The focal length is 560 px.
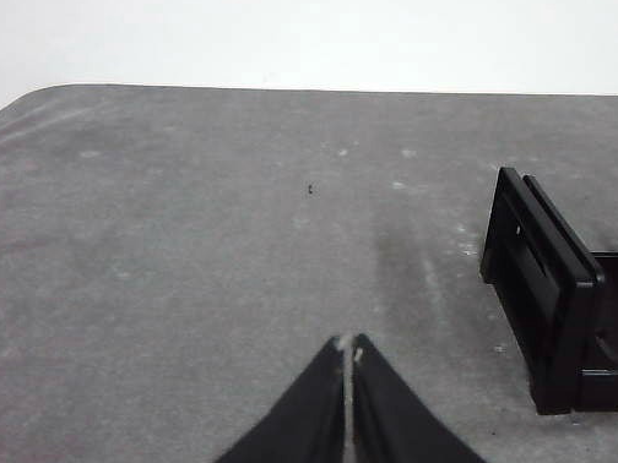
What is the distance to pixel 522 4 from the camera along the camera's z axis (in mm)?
650

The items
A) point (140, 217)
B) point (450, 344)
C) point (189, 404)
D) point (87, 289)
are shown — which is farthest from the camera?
point (140, 217)

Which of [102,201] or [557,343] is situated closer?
[557,343]

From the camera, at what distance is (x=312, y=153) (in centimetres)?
54.4

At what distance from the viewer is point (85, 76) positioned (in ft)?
2.372

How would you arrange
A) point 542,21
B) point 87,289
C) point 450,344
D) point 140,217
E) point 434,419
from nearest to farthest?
point 434,419 < point 450,344 < point 87,289 < point 140,217 < point 542,21

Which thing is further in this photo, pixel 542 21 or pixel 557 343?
pixel 542 21

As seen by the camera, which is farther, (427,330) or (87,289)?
(87,289)

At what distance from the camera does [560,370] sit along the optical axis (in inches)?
10.03

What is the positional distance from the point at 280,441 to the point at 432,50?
2.207 ft

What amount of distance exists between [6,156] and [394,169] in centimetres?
36.1

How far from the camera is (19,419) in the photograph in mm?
275

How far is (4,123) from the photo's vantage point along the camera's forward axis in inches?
24.31

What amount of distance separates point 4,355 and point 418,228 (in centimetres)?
27.6

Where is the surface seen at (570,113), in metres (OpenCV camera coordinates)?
(0.312, -0.141, 0.644)

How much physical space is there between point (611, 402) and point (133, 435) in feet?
0.746

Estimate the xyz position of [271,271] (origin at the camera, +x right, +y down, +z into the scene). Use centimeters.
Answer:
(-2.5, 2.7, 37.4)

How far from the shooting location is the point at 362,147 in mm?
556

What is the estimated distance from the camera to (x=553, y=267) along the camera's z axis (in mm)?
252

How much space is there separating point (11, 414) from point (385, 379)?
9.55 inches

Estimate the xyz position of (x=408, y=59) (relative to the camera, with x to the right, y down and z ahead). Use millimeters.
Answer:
(126, -217, 690)

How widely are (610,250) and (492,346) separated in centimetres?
15.1

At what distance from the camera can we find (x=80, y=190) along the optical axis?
18.87 inches
